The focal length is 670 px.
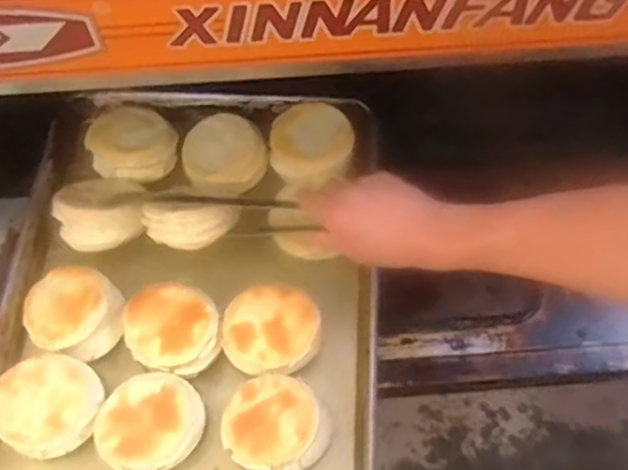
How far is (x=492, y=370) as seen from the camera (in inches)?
28.72

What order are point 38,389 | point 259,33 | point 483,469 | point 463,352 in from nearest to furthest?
point 259,33
point 38,389
point 463,352
point 483,469

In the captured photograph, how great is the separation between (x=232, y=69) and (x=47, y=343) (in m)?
0.353

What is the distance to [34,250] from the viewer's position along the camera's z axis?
77.5cm

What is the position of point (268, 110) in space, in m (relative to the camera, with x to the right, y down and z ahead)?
(-0.059, -0.161, 0.862)

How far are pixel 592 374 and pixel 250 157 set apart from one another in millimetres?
458

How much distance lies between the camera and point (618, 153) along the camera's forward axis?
2.983ft

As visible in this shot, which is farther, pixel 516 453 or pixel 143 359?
pixel 516 453

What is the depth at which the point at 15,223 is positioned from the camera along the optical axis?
2.707 feet

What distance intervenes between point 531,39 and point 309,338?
0.356 m

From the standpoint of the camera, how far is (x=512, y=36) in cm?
53.0

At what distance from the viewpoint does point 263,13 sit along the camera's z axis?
19.74 inches

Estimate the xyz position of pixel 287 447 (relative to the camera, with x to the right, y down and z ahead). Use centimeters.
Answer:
(-2.5, 20.1, 63.2)

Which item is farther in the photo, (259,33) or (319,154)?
(319,154)

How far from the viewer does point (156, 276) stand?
80.4 cm

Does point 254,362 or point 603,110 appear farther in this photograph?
point 603,110

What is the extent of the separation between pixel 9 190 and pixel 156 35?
46.3 cm

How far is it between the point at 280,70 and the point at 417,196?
0.552 ft

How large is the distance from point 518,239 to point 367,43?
200mm

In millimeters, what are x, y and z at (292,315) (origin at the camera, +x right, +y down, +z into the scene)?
(-22, 85, 703)

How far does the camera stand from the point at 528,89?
0.884 meters

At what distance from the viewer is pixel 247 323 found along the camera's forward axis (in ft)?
2.324

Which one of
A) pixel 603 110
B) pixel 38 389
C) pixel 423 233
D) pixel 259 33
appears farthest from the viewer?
pixel 603 110
